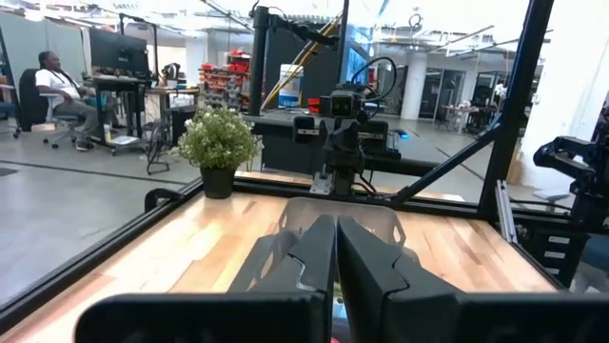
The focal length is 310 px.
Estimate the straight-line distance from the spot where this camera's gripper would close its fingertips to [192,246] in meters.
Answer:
0.51

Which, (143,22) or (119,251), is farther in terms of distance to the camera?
(143,22)

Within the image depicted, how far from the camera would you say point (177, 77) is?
4061mm

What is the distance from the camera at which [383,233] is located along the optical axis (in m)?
0.56

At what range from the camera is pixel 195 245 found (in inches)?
22.07

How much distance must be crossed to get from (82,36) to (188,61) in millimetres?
1340

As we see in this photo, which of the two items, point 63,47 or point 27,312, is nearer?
point 27,312

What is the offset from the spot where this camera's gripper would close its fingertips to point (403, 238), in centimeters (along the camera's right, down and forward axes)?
(14.0, 8.0, 36.7)

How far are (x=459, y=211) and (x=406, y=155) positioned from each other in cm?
41.3

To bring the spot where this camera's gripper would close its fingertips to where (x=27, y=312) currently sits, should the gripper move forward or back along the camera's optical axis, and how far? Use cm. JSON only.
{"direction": "forward", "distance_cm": 26.1}

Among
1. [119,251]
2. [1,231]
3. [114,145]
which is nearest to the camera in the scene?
[119,251]

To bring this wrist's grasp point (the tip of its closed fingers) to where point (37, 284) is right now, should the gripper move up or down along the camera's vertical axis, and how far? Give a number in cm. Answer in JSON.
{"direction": "down", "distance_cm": 12.6}

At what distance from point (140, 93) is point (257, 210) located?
12.585ft

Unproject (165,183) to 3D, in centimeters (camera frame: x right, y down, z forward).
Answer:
(-123.2, 7.6, 266.2)

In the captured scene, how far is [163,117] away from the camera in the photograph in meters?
3.75

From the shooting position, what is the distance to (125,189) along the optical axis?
2.49 m

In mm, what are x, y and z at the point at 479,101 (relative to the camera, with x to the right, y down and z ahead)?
(2323, -988, 4137)

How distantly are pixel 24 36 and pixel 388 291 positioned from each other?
5.07m

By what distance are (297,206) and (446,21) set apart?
448.0 centimetres

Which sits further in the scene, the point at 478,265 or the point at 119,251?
the point at 478,265

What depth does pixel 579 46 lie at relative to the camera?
3248 millimetres

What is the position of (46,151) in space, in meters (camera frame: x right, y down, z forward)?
(-2.758, -0.249, 3.219)

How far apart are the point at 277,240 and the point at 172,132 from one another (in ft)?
12.30

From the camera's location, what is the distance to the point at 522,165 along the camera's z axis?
12.091 feet

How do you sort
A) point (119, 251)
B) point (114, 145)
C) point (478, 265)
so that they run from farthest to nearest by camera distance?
point (114, 145), point (478, 265), point (119, 251)

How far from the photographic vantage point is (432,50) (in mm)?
4197

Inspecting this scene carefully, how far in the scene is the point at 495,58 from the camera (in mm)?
4134
